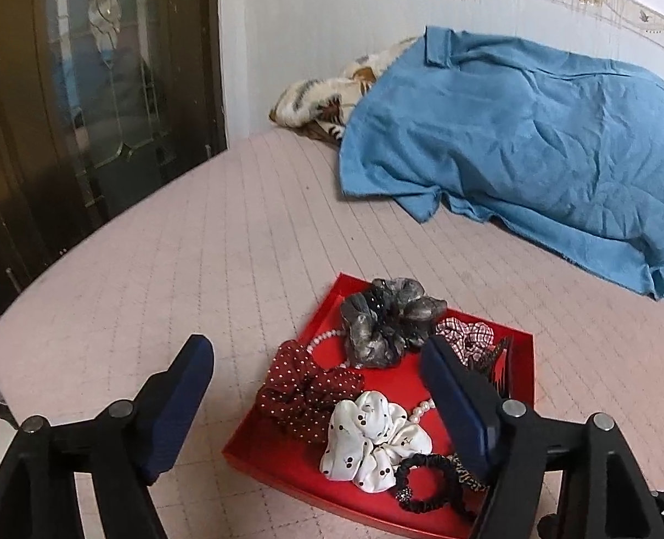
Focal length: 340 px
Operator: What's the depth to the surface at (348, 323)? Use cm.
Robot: 31.4cm
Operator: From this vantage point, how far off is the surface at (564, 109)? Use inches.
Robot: 20.1in
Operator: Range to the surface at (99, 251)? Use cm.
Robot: 43.7cm
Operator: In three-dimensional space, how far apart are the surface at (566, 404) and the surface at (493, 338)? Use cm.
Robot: 12.3cm
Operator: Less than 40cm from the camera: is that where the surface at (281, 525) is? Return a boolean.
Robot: True
